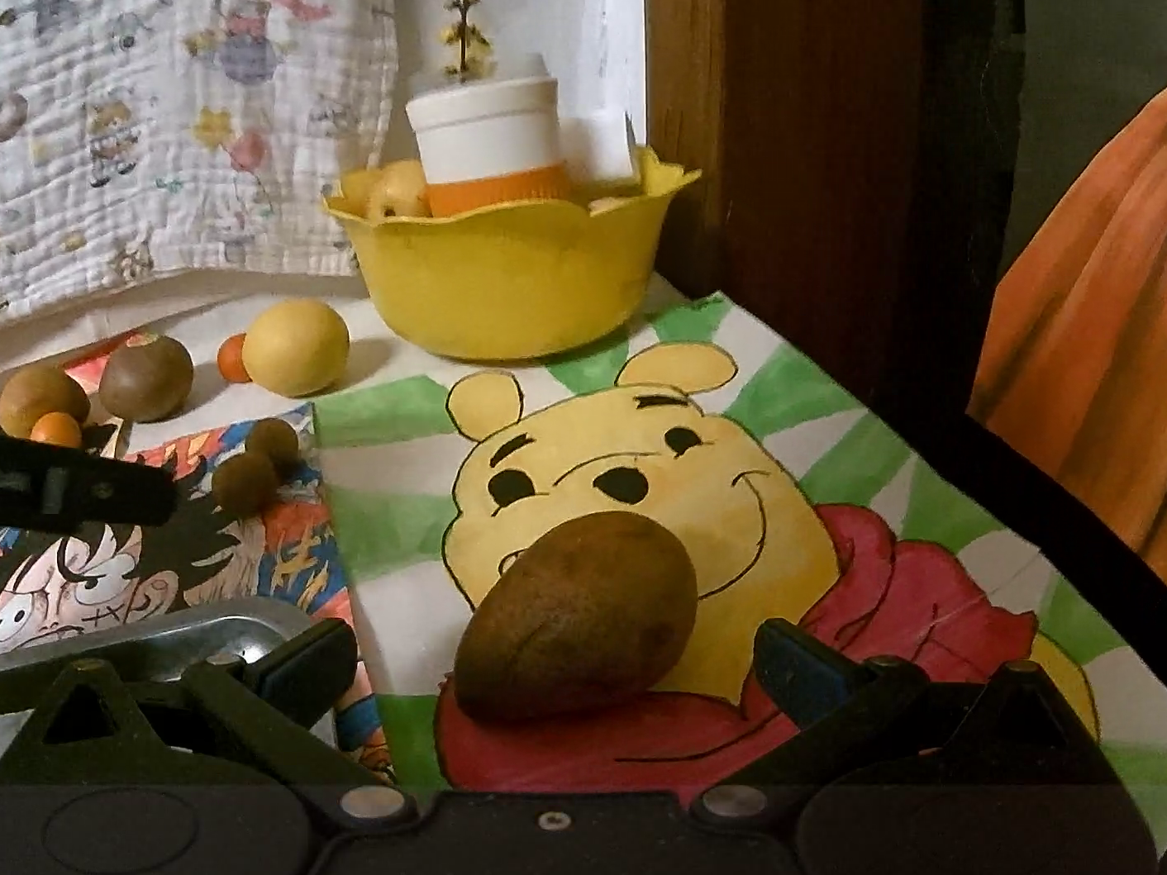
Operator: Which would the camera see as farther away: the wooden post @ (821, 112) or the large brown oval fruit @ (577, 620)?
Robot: wooden post
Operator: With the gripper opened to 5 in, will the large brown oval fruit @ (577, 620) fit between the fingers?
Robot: Yep
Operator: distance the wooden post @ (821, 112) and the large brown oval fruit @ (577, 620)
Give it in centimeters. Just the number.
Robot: 38.4
